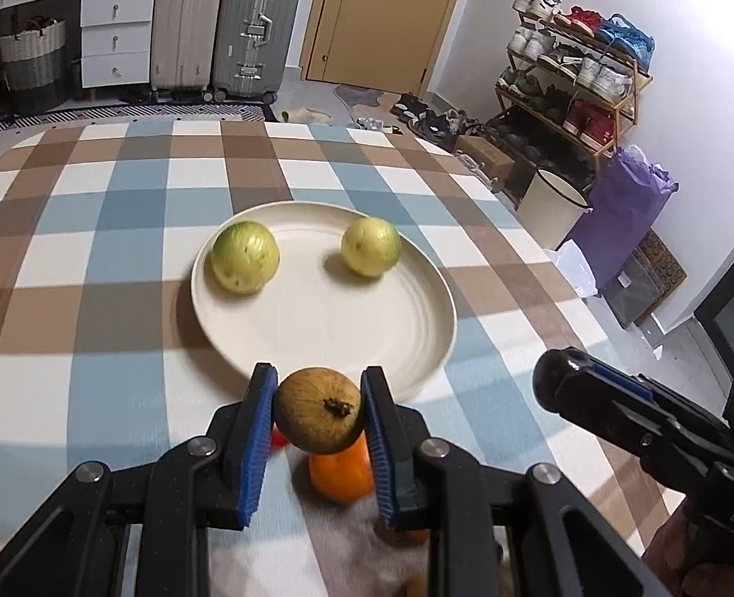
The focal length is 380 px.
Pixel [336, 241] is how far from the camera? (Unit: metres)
0.336
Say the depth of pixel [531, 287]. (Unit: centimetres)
40.1
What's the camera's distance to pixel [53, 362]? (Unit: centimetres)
17.7
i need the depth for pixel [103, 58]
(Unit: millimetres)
1104
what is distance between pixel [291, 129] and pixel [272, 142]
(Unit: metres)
0.060
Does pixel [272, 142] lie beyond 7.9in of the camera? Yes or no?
Yes
